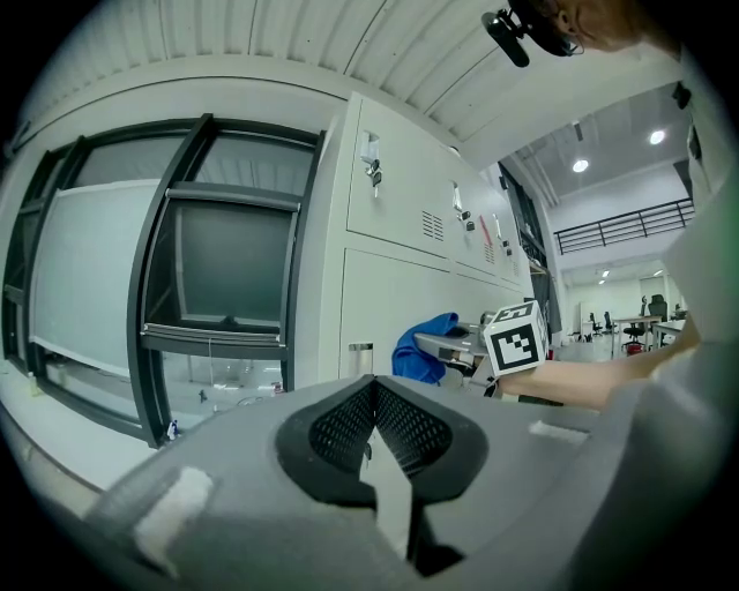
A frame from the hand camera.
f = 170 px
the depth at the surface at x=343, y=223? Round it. 27 cm
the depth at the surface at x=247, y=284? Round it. 86 cm
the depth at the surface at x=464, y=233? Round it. 44 cm
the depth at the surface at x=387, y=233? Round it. 31 cm
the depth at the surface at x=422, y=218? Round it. 36 cm
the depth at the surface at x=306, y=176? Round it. 108 cm
